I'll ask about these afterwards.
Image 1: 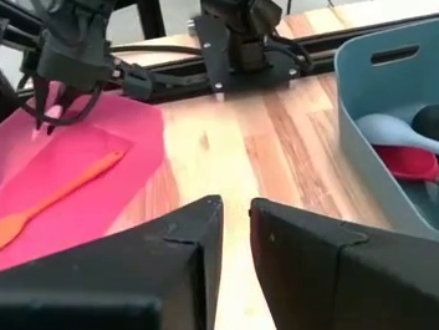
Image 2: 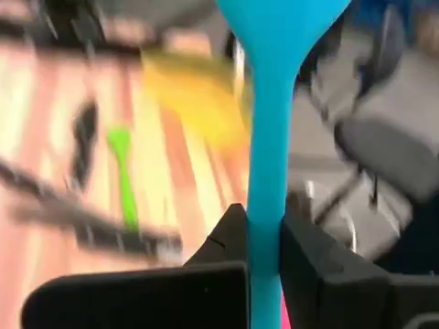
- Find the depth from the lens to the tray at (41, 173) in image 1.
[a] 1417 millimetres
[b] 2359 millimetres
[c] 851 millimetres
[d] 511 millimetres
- [d] 511 millimetres
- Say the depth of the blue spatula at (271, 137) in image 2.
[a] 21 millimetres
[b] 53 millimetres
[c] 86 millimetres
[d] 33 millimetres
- [c] 86 millimetres
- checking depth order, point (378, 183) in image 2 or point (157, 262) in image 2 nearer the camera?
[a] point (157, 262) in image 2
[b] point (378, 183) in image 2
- [a] point (157, 262) in image 2
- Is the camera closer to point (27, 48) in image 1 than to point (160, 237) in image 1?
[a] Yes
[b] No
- [b] No
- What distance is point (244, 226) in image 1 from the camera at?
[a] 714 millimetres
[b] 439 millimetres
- [b] 439 millimetres
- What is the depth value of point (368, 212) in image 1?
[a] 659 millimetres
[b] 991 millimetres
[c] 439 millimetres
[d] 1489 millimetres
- [c] 439 millimetres
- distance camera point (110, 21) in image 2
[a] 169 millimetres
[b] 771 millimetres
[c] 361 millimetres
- [b] 771 millimetres
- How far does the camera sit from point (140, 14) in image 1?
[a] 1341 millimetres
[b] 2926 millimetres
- [a] 1341 millimetres
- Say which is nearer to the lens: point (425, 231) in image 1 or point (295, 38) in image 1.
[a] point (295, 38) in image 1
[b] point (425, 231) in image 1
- [b] point (425, 231) in image 1
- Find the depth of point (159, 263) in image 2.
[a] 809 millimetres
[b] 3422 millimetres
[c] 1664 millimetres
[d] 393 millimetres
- [d] 393 millimetres
